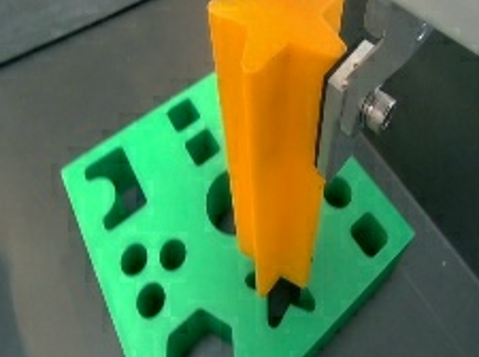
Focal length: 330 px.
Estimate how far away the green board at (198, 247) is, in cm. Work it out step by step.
True size ≈ 23.7 cm
Edges: (98, 147), (307, 356)
Size in the image = √((307 − 98)² + (356 − 147)²) = 296 px
Depth = focal length × true size ÷ size in the image = 330 × 23.7 ÷ 296 = 26.4 cm
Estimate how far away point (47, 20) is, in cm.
44.8
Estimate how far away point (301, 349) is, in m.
0.239
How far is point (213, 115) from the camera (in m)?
0.336
